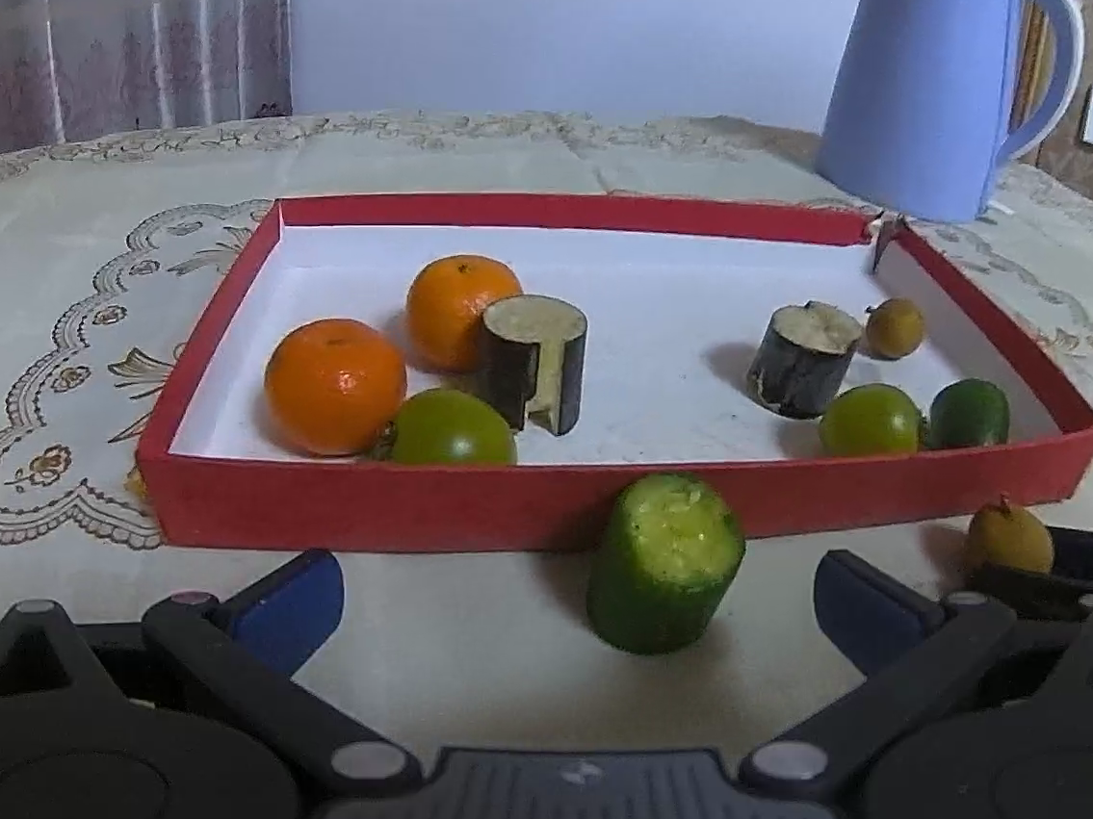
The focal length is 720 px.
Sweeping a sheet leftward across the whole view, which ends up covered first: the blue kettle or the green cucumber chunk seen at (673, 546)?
the blue kettle
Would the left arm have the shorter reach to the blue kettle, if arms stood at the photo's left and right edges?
no
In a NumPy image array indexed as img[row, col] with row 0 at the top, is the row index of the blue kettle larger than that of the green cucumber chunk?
no
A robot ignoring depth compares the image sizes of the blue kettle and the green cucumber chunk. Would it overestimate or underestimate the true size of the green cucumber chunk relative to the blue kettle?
overestimate
